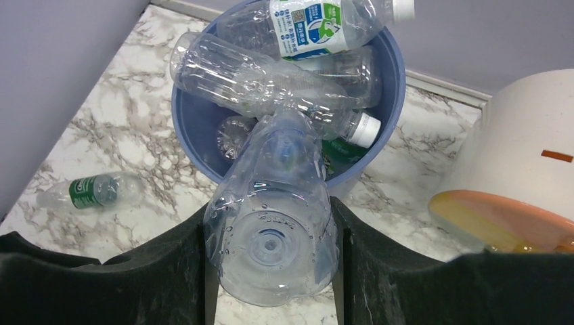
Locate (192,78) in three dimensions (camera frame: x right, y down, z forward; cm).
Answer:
(-9.1, -8.2, 27.6)

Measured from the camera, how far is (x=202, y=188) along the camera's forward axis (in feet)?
1.920

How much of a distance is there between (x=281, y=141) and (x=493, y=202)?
10.06 inches

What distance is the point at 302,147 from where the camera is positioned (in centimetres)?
14.3

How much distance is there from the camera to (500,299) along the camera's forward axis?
1.23 inches

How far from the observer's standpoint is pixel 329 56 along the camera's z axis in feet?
0.949

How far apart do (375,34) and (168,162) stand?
1.594 ft

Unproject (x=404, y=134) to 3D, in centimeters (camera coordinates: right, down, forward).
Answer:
(21.5, -5.6, 54.6)

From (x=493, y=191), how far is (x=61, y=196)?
0.718 meters

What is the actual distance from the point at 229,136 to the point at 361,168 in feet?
0.583

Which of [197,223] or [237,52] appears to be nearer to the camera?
[197,223]

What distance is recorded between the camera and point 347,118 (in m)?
0.295

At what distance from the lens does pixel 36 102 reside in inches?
25.60

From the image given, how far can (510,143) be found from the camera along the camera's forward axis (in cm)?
30.5

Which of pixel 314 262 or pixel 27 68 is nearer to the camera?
pixel 314 262

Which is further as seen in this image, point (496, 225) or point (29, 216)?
point (29, 216)

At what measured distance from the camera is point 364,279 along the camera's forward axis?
0.067 m
